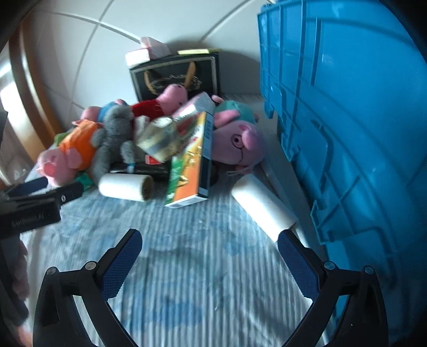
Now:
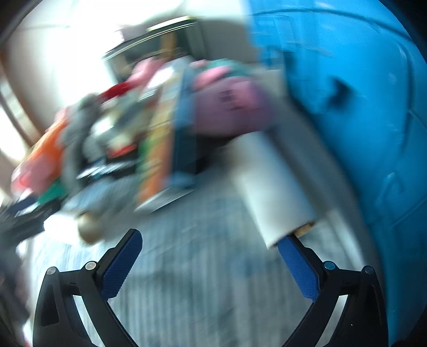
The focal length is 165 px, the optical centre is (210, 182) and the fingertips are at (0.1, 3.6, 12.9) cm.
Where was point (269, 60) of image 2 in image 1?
[267, 111]
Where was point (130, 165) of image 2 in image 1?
[158, 173]
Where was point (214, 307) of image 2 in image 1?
[211, 274]
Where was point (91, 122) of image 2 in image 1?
[124, 132]
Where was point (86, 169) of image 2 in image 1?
[115, 169]
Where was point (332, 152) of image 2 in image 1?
[300, 184]
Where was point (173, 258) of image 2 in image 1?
[186, 241]
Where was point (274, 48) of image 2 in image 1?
[272, 106]
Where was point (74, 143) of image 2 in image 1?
[106, 146]
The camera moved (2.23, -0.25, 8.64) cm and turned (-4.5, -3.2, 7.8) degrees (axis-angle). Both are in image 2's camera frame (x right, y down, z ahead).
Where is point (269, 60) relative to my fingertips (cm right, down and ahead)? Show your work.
Same point in image 1: (267, 111)
Lens distortion: too large to triangulate
Depth by eye: about 17.2 cm
Right of the camera: about 8.3 cm
Down from the camera: about -17.0 cm
From the fingertips = (right, down, depth) - fingertips = (8.3, -17.0, 17.2) - (0.1, 3.6, 12.9) = (8.2, -20.6, 4.3) cm
Would the fingertips close on that exact spot? no
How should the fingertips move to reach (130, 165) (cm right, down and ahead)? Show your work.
Same point in image 1: (158, 173)
Lens distortion: too large to triangulate
Depth by eye: about 19.5 cm
Right of the camera: about -10.3 cm
Down from the camera: about -2.2 cm
From the fingertips = (right, down, depth) - fingertips = (-10.3, -2.2, 19.5) - (0.1, 3.6, 12.9) = (-10.4, -5.8, 6.6) cm
Would the fingertips close on that exact spot? no
